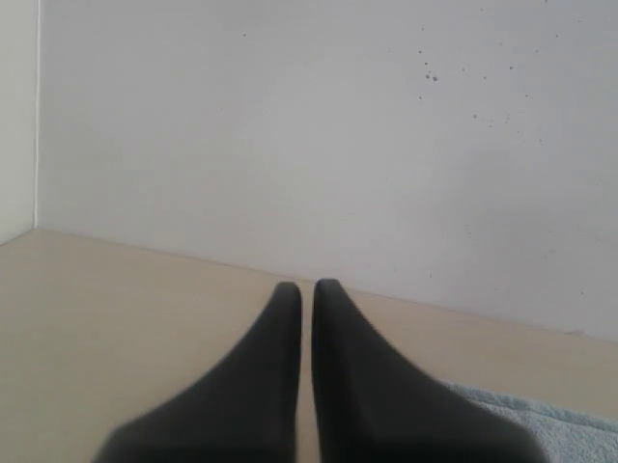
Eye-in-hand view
What's the range from the camera to the spot at 151,236 in cm?
Answer:
71.2 cm
Along the viewing direction, how far away is the spot at 441,47 in cm?
Answer:
59.5 cm
What distance is the spot at 139,260 from the camera at in cm?
Answer:
69.2 cm
